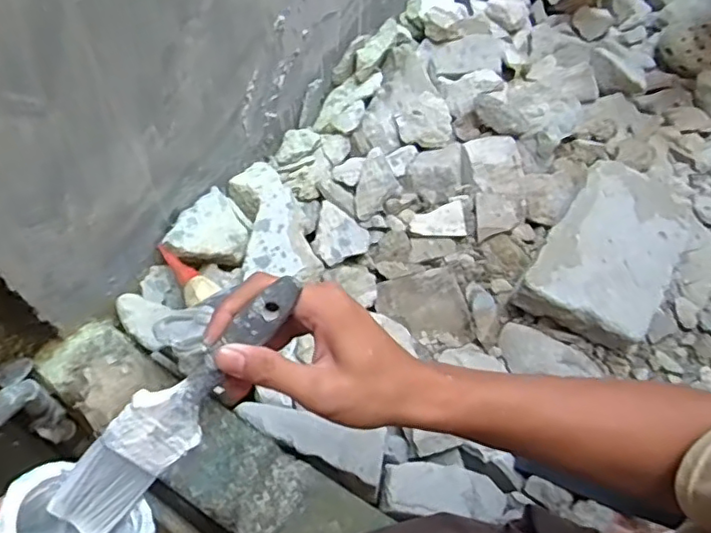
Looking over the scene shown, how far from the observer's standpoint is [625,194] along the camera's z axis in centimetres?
83.7

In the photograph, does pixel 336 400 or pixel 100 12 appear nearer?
pixel 336 400

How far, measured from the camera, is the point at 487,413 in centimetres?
40.4

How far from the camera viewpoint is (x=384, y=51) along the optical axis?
40.60 inches

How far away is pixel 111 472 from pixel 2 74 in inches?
13.20

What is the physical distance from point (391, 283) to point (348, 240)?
0.08 metres

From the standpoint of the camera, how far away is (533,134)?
979mm

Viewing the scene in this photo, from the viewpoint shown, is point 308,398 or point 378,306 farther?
point 378,306

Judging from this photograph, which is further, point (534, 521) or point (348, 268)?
point (348, 268)

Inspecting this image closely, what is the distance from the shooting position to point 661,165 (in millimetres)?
979

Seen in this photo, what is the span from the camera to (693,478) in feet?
1.26

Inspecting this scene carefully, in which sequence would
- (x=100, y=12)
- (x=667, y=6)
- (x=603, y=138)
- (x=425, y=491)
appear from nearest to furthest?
(x=100, y=12) < (x=425, y=491) < (x=603, y=138) < (x=667, y=6)

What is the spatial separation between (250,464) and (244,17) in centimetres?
53.0

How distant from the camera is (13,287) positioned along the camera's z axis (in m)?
0.62

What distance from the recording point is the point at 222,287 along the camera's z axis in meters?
0.79

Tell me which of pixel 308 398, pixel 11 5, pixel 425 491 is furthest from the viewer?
pixel 425 491

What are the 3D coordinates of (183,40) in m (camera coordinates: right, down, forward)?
(-0.187, -0.245, 0.661)

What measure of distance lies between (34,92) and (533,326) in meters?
0.65

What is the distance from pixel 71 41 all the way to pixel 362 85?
0.55 metres

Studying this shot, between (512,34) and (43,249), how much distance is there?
894 millimetres

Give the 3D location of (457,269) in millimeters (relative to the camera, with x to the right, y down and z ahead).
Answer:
(144, 4, 864)

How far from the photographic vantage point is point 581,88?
1.05 m

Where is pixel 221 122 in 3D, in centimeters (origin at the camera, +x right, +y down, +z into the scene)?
(-17.8, -19.1, 80.8)
